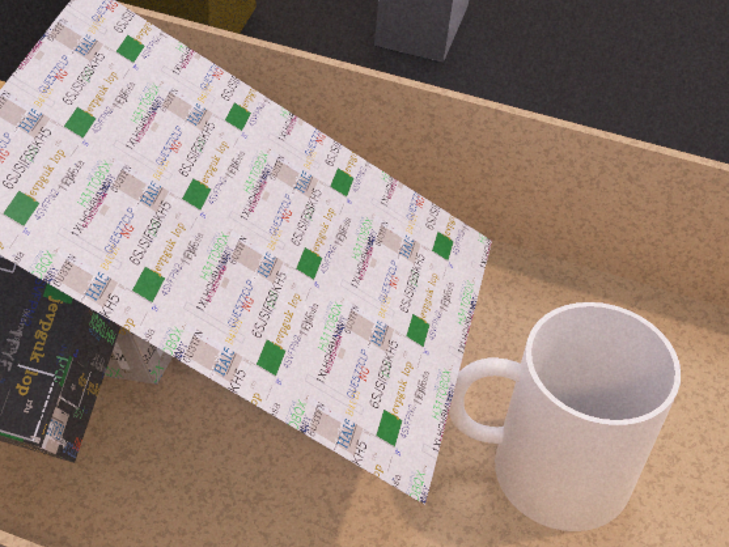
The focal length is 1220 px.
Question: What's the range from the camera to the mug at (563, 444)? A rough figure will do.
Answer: 67 centimeters

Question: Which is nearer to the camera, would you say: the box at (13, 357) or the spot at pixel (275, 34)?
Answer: the box at (13, 357)

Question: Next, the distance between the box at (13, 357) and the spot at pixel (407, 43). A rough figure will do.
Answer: 186 centimeters

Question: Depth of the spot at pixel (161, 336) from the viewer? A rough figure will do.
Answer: 60 centimeters

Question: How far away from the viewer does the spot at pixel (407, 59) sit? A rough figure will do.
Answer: 241 centimeters

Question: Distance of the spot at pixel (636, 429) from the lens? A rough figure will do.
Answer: 65 centimeters

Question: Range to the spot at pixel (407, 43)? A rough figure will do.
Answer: 239 centimeters

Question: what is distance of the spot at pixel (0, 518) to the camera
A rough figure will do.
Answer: 70 centimeters

